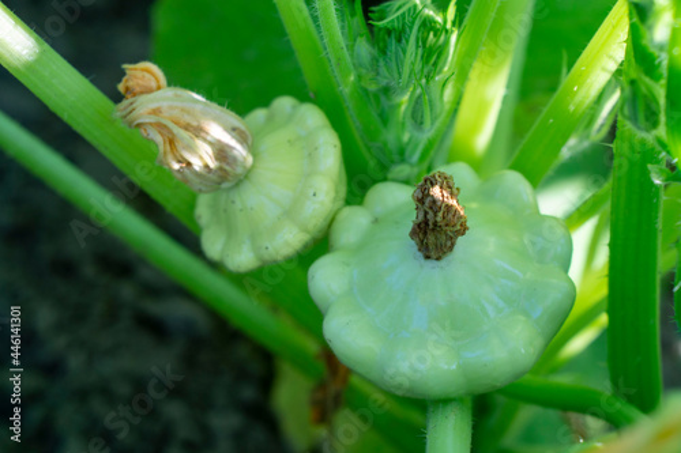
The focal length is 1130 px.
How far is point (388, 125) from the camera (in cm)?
38.8
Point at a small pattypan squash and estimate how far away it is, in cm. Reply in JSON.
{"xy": [443, 289], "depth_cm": 34.8}
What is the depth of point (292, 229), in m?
0.37
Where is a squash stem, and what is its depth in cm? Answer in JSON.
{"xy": [448, 426], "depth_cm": 34.2}
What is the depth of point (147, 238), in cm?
44.7
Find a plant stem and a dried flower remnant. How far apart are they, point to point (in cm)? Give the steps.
Plant stem: pixel (635, 270), depth ≈ 36.6 cm
Dried flower remnant: pixel (185, 129), depth ≈ 35.6 cm
Gap across the image ≈ 15.1 cm
Depth gap = 36.6 − 35.6 = 1.0 cm
Total distance = √(gap across the image² + depth gap²) = √(15.1² + 1.0²) = 15.1 cm
